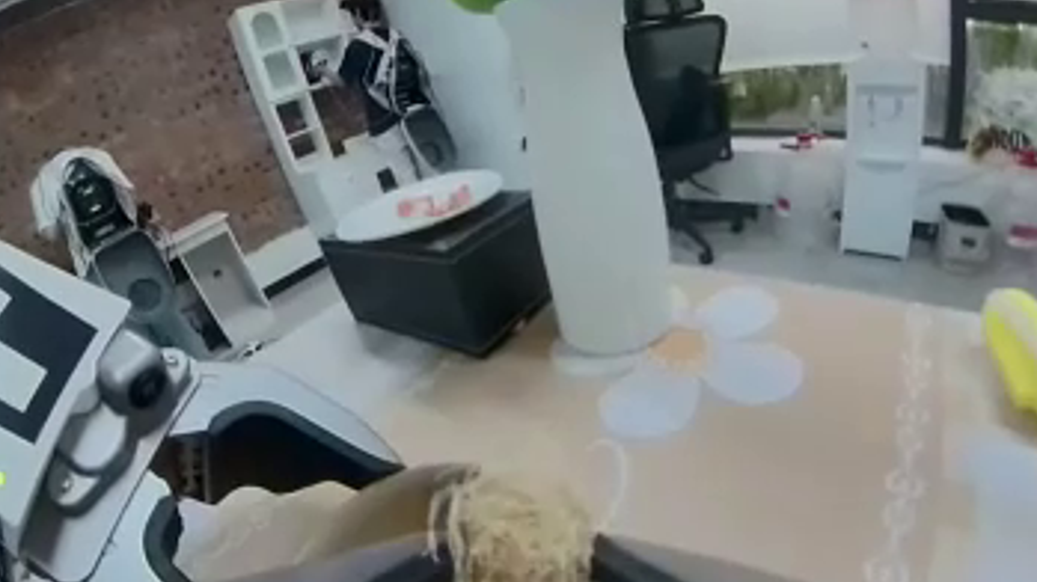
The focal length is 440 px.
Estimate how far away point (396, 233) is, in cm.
35.6
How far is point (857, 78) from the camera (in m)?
1.470
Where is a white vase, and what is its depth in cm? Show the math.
Position in the image: (592, 155)
Edges: (530, 180), (653, 157)
Size in pixels = sqrt((653 - 530)^2 + (180 - 157)^2) = 125 px
True size ≈ 7.9 cm
Depth = focal length * true size / size in pixels = 440 * 7.9 / 125 = 27.8 cm
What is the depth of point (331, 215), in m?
2.918
